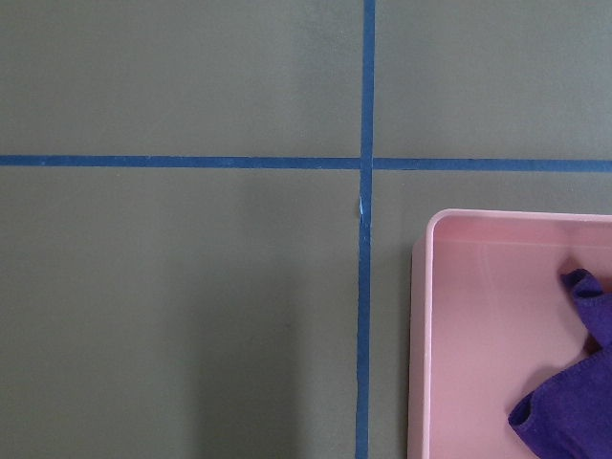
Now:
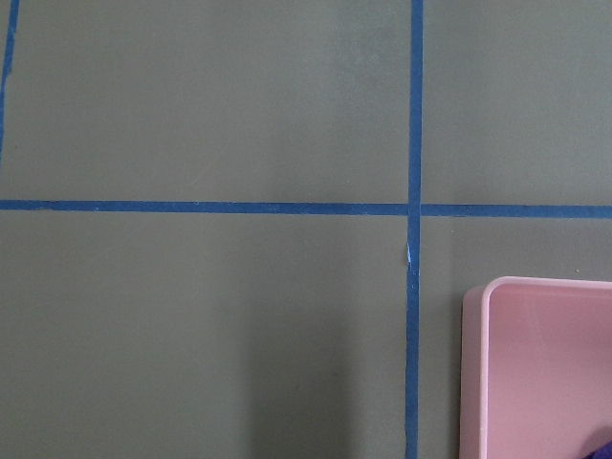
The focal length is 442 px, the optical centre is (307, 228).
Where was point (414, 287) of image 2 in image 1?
[366, 238]
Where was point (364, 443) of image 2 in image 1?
[317, 392]
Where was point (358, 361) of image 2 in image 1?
[311, 312]
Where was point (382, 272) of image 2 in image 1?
[336, 224]
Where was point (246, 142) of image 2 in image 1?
[199, 97]
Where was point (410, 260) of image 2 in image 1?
[362, 212]
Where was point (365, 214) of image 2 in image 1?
[319, 168]
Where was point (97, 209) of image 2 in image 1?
[42, 164]
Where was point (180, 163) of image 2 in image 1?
[131, 117]
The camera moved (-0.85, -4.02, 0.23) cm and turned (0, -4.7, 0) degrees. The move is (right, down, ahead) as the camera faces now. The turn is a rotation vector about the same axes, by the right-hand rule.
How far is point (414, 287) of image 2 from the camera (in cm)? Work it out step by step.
Match in image 1: (366, 238)
Lens distortion: small
With the camera's turn undone = (366, 238) rotated by (0, 4.7, 0) degrees = (403, 238)
Disparity in y = 238 - 287 = -49 px
Pixels from centre = 238 - 228 = 10 px
Depth = (focal length * move down - pixels from centre * move ahead) / disparity = (442 * (-4.02) - 10 * 0.23) / (-49) = (-1776.84 - 2.3) / (-49) = -1779.14 / (-49) = 36.3 cm
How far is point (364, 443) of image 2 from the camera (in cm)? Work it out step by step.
Match in image 1: (317, 392)
Lens distortion: small
With the camera's turn undone = (317, 392) rotated by (0, 4.7, 0) degrees = (353, 393)
Disparity in y = 393 - 443 = -50 px
Pixels from centre = 393 - 228 = 165 px
Depth = (focal length * move down - pixels from centre * move ahead) / disparity = (442 * (-4.02) - 165 * 0.23) / (-50) = (-1776.84 - 37.95) / (-50) = -1814.79 / (-50) = 36.3 cm
